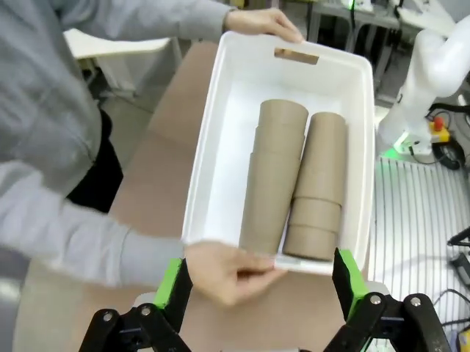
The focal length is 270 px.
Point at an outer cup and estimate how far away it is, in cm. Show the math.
Position in the image: (273, 171)
Opposite edges: (254, 252), (276, 154)
Size in pixels = sqrt((276 - 254)^2 + (252 - 154)^2) = 100 px
True size: about 14.1 cm
Distance = focal length * true size / size in pixels = 270 * 14.1 / 100 = 38.1 cm
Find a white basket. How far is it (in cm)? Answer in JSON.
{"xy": [248, 77], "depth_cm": 48.6}
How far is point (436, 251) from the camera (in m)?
0.628
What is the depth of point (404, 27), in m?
1.356
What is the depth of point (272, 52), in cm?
42.4
